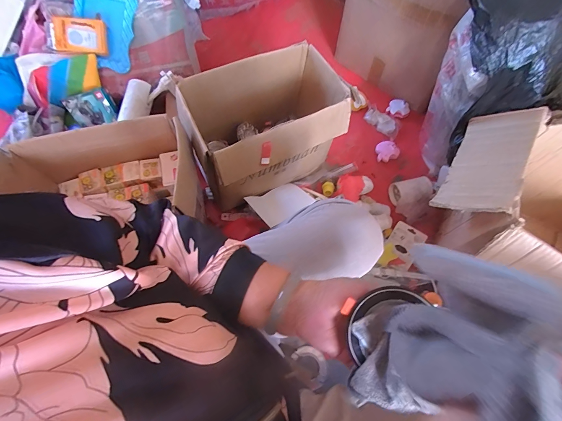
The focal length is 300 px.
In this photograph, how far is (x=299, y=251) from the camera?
0.430 meters

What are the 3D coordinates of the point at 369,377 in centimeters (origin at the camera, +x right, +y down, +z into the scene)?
(8.2, 15.6, 28.1)

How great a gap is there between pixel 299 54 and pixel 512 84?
480 millimetres

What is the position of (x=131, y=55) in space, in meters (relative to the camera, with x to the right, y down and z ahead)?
(-0.454, -0.469, 0.912)

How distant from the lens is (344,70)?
117.4cm

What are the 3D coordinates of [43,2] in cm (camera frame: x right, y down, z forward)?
(-70.9, -62.1, 89.7)

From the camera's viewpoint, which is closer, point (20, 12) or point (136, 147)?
point (136, 147)

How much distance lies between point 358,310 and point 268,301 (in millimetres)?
93

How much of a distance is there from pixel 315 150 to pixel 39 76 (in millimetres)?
840

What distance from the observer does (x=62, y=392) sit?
15.6cm

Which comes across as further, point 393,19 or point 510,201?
point 393,19

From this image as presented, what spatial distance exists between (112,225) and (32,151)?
1.742 ft

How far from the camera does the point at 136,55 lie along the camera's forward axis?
0.921 metres

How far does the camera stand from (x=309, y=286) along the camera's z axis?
1.049ft

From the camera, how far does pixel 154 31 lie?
92.5 cm

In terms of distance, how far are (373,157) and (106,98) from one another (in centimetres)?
87.3

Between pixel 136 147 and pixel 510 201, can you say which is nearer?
pixel 510 201

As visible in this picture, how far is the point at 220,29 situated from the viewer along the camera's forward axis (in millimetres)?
1210

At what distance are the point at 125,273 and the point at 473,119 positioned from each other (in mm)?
840

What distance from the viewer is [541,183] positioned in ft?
2.813

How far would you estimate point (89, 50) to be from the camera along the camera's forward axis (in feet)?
2.878

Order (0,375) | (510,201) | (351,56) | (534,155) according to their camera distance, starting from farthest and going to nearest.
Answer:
1. (351,56)
2. (534,155)
3. (510,201)
4. (0,375)

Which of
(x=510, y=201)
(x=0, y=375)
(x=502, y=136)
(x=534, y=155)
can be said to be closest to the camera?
(x=0, y=375)
